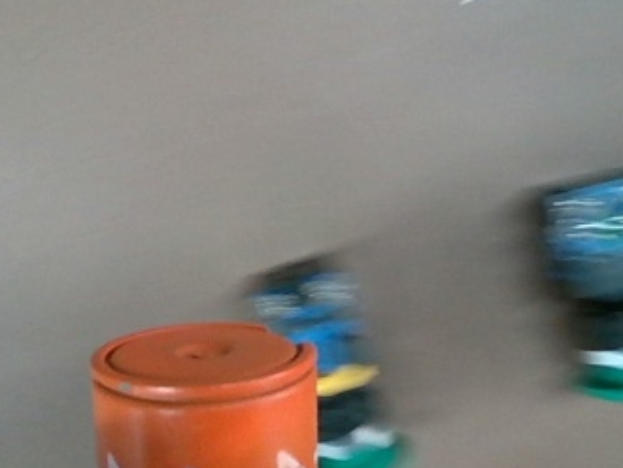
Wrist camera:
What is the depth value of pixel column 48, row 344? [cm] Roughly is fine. 27 cm.
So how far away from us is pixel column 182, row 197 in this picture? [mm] 263 mm.
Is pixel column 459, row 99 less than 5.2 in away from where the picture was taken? No.
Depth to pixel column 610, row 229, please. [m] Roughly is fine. 0.25 m.
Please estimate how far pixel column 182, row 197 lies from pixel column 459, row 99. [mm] 105 mm.
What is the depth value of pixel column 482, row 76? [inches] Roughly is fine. 10 in.
